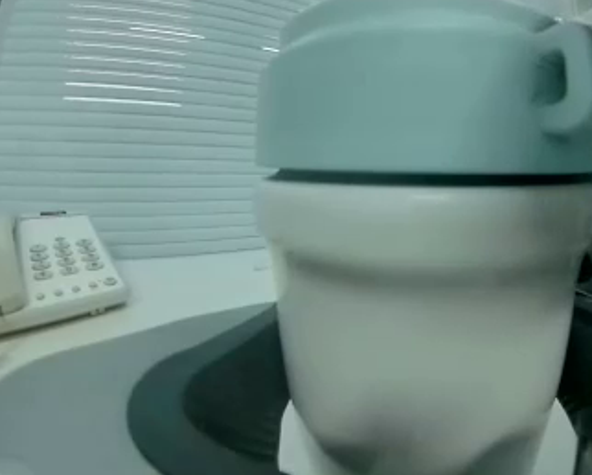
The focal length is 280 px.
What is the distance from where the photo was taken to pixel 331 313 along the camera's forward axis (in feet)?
0.180

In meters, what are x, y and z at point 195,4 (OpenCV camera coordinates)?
(-0.213, -0.378, 0.408)

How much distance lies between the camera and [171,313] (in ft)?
1.089

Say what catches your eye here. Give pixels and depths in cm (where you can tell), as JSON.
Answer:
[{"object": "white travel cup", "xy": [416, 332], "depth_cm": 4.6}, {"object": "phone", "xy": [50, 266]}]

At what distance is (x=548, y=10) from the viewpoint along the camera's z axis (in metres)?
0.618

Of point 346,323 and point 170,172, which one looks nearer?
point 346,323

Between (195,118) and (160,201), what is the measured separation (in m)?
0.147

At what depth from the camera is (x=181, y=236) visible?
1.684 feet

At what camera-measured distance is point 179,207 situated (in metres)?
0.500

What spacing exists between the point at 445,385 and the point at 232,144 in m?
0.505

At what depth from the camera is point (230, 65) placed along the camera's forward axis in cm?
45.5

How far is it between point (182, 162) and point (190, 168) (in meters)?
0.015

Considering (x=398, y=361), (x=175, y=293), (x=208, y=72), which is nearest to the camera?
(x=398, y=361)

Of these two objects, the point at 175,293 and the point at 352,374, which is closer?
the point at 352,374

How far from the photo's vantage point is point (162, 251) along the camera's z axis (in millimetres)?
509

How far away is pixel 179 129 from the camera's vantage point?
466mm

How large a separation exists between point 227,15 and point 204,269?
0.427m

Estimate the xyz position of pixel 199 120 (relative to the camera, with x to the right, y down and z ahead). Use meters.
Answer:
(-0.173, -0.187, 0.471)
